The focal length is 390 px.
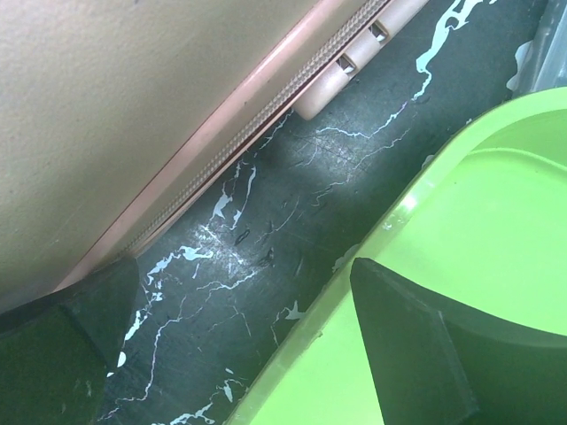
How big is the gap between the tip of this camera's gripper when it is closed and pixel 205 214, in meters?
0.110

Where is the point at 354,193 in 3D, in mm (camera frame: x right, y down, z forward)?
(44, -12, 245)

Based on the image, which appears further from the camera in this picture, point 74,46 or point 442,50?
point 442,50

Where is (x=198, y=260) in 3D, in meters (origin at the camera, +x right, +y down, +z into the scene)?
(-0.057, 0.033, 0.254)

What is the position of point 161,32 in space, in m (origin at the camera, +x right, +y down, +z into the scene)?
(-0.026, -0.039, 0.081)

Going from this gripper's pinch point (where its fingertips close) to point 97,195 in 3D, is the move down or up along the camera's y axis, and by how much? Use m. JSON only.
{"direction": "up", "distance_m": 0.025}

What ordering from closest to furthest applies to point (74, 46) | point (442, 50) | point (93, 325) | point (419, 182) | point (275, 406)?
point (74, 46)
point (93, 325)
point (419, 182)
point (442, 50)
point (275, 406)

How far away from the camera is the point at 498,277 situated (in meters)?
0.244

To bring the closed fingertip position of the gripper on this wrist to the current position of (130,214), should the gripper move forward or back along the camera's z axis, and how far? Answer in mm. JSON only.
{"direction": "back", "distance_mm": 35}

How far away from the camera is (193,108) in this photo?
0.340 feet

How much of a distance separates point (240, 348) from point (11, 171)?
0.212 metres

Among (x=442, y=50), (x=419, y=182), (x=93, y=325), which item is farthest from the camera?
(x=442, y=50)

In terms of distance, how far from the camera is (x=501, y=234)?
24.1 cm

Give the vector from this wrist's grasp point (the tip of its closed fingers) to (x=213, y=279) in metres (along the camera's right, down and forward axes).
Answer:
(-0.032, 0.025, 0.107)

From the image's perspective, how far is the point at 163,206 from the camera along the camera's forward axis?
0.118m

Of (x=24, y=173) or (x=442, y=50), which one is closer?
(x=24, y=173)

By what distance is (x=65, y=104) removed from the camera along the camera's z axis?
0.076 metres

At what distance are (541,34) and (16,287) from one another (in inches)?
10.74

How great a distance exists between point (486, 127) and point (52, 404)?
6.78 inches

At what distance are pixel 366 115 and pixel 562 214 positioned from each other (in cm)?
12.7

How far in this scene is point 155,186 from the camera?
0.367ft

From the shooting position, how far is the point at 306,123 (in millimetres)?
241

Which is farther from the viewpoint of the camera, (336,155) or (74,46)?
(336,155)

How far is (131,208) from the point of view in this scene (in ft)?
0.369

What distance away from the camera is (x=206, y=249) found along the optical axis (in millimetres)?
253

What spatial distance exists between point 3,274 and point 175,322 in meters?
0.178

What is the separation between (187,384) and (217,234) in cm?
11.2
